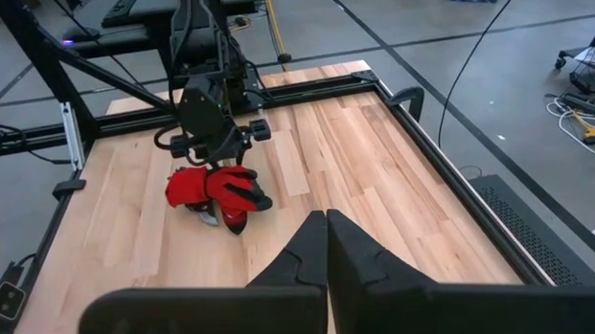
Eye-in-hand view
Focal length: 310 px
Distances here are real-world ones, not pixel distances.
Input: Please give distance of the spot at pixel (237,237) from the spot at pixel (311,263).
Output: 480 millimetres
Input: What depth does the camera see the spot at pixel (214,77) at?
Output: 467 millimetres
Input: Distance from camera to the spot at pixel (243,32): does it exceed 5000 millimetres?
Output: no
Input: Estimate depth: the spot at pixel (237,237).
Output: 524 millimetres
Input: What's the range from the camera to the spot at pixel (311,263)?
Output: 66 millimetres
Input: Are the camera and the spot at pixel (447,56) more than 1400 millimetres apart?
Output: yes
Input: Looking from the camera, how much further away is the spot at pixel (459,55) than the spot at pixel (51,269)?
Output: 2303 millimetres
